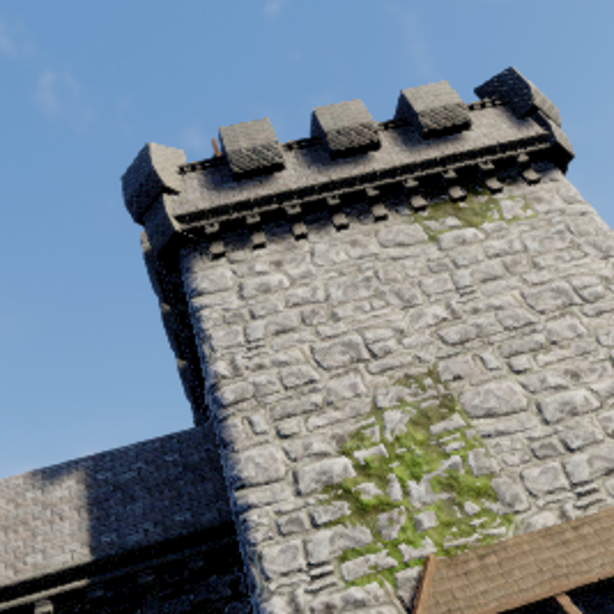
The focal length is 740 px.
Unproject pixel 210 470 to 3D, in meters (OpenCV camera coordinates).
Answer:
(-2.10, 3.53, 16.21)

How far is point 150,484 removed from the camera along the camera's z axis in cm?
1609

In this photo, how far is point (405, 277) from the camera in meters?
16.3

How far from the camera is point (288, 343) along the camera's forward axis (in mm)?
15216

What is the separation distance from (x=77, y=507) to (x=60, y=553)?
3.30 feet

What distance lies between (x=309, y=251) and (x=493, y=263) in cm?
418

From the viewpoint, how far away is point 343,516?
493 inches

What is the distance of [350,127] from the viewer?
18758mm

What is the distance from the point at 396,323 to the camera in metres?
15.4

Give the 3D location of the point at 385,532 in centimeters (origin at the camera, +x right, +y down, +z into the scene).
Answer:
(129, 369, 1228)

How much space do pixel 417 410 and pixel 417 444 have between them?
29.4 inches

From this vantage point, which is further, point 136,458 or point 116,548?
point 136,458

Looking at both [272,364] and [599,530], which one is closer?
[599,530]

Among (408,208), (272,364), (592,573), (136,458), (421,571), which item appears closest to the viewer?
(592,573)

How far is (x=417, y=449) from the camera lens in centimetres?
1330

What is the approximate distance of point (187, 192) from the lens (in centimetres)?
1819

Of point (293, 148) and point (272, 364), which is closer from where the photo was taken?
point (272, 364)

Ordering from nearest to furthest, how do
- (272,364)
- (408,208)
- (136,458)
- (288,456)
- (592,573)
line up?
1. (592,573)
2. (288,456)
3. (272,364)
4. (136,458)
5. (408,208)

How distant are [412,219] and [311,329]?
164 inches

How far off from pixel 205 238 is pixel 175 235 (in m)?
0.75

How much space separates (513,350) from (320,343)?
152 inches

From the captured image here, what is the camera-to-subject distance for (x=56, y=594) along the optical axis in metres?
14.7

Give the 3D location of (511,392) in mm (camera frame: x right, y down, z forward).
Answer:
(3880, 1593, 13986)
